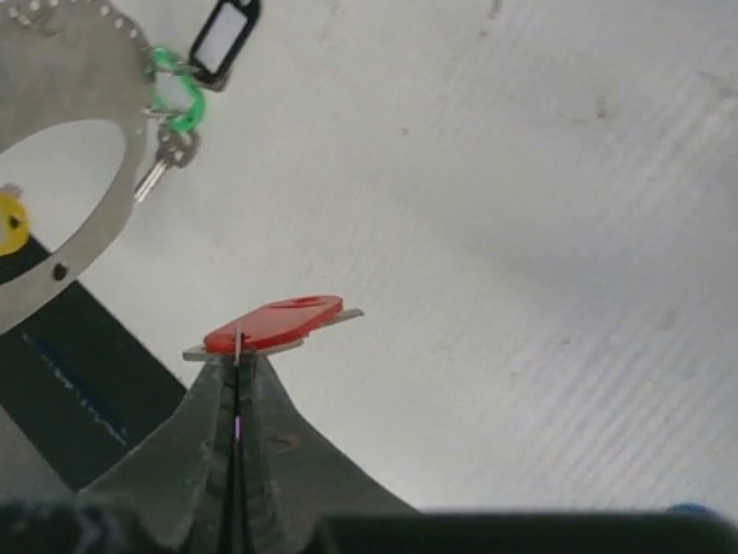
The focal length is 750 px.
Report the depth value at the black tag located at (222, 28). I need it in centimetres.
33.1 centimetres
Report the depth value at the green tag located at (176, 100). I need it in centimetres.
34.6 centimetres
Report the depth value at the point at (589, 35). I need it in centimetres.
26.2 centimetres
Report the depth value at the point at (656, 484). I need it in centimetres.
27.5 centimetres
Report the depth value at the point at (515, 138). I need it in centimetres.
27.9 centimetres
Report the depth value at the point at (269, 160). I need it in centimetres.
33.1 centimetres
